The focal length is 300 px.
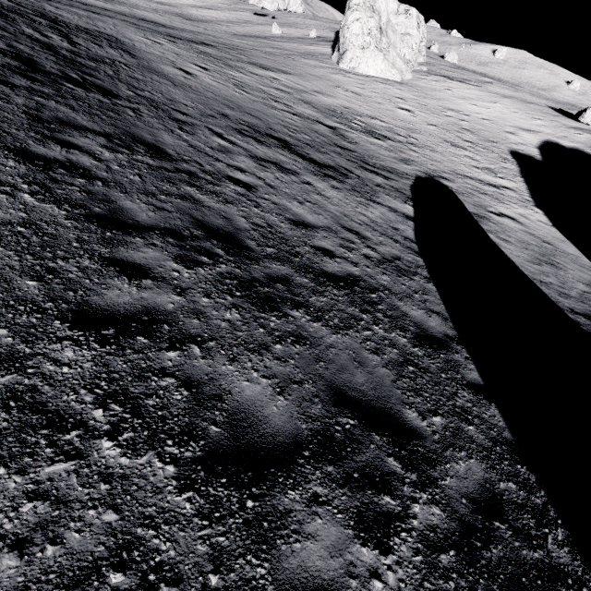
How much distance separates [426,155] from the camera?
62.4 ft

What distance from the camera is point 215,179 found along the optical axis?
7.60 m

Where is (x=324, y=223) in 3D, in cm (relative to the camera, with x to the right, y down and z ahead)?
(79, -195, 807)

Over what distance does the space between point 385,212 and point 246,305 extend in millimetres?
8052

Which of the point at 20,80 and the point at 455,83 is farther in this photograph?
the point at 455,83

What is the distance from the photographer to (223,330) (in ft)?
12.6

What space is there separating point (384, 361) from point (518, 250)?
11522mm

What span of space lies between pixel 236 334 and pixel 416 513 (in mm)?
2744

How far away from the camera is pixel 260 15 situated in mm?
67250

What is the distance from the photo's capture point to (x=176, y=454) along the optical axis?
2570mm

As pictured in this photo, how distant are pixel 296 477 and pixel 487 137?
31007 mm

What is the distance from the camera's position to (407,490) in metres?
3.10

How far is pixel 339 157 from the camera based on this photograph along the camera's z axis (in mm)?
13781

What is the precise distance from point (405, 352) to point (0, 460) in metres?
4.93

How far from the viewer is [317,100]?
68.0ft

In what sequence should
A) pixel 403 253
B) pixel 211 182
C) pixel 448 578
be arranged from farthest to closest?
1. pixel 403 253
2. pixel 211 182
3. pixel 448 578

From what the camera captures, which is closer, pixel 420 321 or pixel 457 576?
pixel 457 576

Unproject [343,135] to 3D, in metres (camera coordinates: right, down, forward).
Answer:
(2.77, -9.17, 16.91)

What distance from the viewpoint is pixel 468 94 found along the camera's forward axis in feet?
102

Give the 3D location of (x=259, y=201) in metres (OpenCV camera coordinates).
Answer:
(-0.94, -2.41, 7.61)

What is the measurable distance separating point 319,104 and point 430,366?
813 inches

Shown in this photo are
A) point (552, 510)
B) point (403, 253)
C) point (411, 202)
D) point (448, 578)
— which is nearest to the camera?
point (448, 578)
